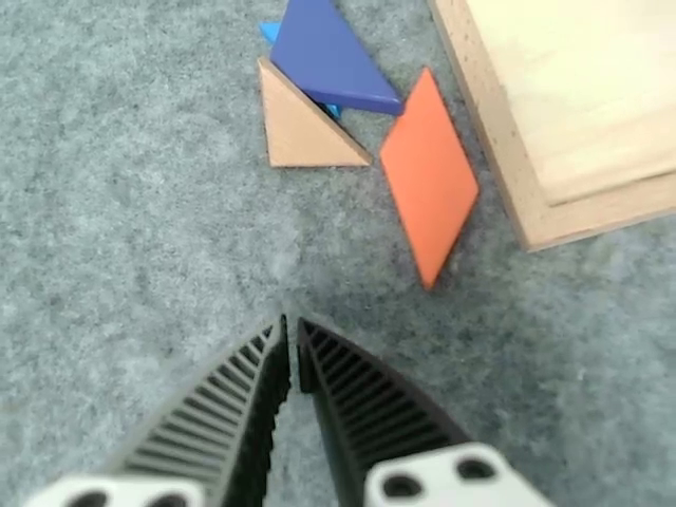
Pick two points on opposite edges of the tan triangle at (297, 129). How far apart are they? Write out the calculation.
Actual size ≈ 2.2 cm
Endpoints: (269, 159), (318, 107)
Size in pixels = √((318 − 269)² + (159 − 107)²) = 71 px
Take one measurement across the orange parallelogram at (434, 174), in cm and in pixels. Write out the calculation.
Actual size ≈ 2.4 cm
Endpoints: (390, 190), (469, 163)
Size in pixels = √((469 − 390)² + (190 − 163)²) = 83 px
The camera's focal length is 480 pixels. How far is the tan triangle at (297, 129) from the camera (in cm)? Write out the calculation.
Distance from the camera = focal length × actual size / size in pixels = 480 × 2.2 / 71 = 14.9 cm
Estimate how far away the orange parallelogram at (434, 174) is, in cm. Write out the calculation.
Distance from the camera = focal length × actual size / size in pixels = 480 × 2.4 / 83 = 13.9 cm
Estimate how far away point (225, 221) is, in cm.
15.3
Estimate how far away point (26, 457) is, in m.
0.143
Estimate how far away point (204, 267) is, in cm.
15.0
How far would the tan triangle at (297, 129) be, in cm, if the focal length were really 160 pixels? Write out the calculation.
Distance from the camera = focal length × actual size / size in pixels = 160 × 2.2 / 71 = 5.0 cm
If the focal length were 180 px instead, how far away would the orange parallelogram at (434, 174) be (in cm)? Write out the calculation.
Distance from the camera = focal length × actual size / size in pixels = 180 × 2.4 / 83 = 5.2 cm
